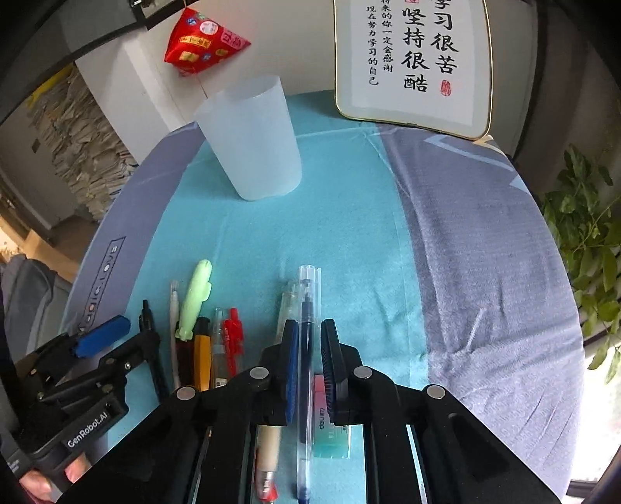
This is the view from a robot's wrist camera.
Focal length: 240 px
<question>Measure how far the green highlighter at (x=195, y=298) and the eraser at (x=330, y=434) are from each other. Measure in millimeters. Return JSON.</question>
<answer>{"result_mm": 121}</answer>
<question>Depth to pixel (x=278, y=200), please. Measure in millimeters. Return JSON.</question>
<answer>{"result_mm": 203}</answer>
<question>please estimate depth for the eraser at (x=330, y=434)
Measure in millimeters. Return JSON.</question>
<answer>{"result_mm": 98}</answer>
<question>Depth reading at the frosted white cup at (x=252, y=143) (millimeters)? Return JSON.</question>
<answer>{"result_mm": 156}</answer>
